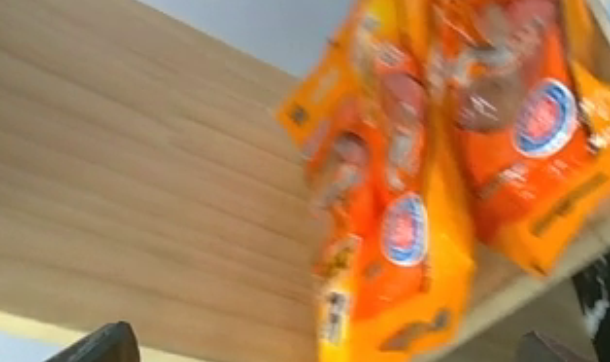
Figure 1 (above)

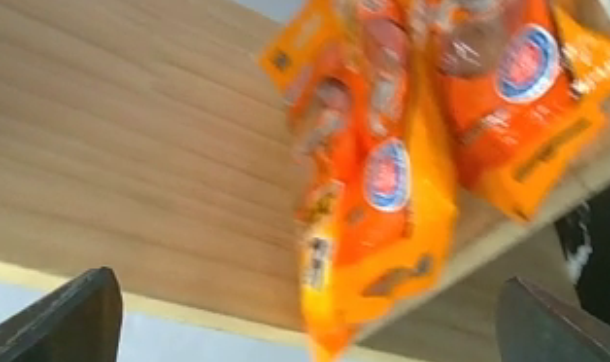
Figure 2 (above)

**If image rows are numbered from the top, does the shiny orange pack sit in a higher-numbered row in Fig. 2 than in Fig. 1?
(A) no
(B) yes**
A

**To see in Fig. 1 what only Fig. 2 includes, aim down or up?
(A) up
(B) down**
B

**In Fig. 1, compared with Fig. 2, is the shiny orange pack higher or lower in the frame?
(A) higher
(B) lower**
B

